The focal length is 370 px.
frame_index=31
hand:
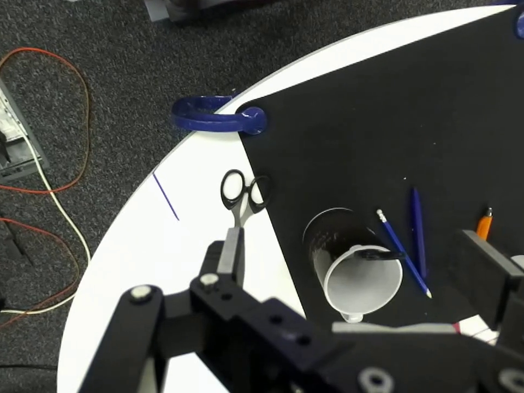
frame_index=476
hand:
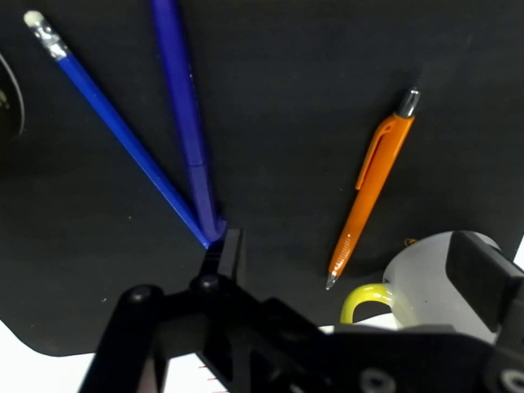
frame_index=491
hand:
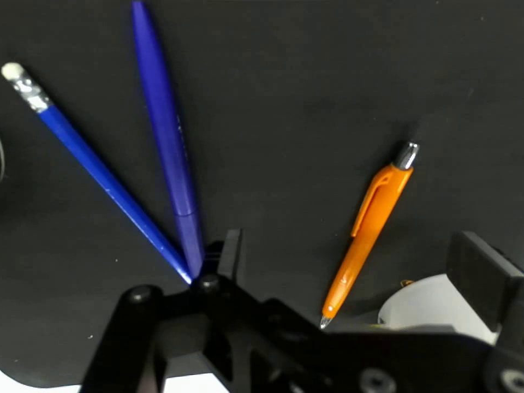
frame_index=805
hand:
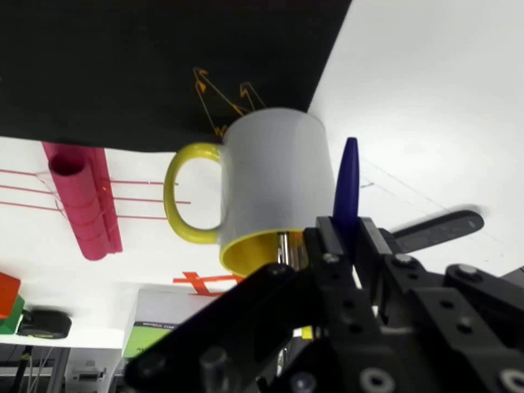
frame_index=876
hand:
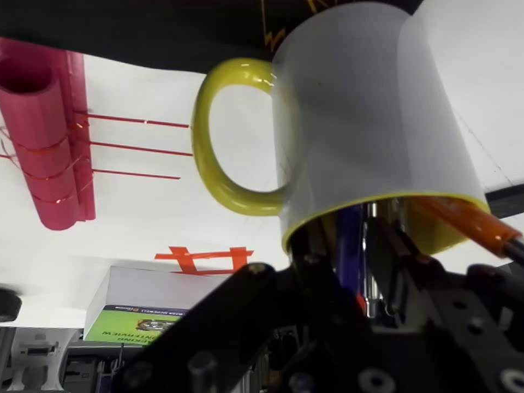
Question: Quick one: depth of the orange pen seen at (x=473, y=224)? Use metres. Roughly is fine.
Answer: 0.12 m

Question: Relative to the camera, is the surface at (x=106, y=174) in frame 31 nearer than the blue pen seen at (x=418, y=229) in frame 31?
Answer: no

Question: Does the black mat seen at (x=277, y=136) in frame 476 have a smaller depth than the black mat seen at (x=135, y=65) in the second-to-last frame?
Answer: yes

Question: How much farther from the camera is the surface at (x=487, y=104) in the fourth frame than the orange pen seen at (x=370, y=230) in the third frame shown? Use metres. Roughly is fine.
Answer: 0.07 m

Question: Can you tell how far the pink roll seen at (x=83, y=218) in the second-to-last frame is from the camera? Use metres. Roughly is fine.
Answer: 0.33 m

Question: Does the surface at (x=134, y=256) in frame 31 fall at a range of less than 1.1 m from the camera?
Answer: yes

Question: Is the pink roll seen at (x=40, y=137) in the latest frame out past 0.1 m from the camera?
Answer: yes

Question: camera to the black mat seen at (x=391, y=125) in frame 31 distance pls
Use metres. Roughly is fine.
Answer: 0.44 m

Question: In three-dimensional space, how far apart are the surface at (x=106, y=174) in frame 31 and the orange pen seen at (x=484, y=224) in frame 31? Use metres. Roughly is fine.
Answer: 1.01 m

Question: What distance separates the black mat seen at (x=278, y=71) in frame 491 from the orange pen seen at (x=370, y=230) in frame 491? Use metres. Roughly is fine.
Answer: 0.09 m

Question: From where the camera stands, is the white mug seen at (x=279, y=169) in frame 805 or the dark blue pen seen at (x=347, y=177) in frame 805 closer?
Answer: the dark blue pen

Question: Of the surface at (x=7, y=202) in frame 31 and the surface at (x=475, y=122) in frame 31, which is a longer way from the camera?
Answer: the surface at (x=7, y=202) in frame 31

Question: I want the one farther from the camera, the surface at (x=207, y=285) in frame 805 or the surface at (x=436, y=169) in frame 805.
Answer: the surface at (x=207, y=285) in frame 805

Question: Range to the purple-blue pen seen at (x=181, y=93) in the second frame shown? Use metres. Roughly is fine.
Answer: 0.16 m

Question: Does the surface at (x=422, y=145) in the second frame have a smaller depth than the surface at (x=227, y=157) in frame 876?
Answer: yes

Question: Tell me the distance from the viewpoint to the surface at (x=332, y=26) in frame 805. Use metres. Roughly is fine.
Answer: 0.21 m

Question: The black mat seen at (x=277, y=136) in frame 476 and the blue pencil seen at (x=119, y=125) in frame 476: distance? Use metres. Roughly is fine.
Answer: 0.07 m

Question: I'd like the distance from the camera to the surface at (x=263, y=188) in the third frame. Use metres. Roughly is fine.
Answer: 0.18 m

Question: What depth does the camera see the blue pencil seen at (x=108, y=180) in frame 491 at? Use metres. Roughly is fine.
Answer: 0.17 m

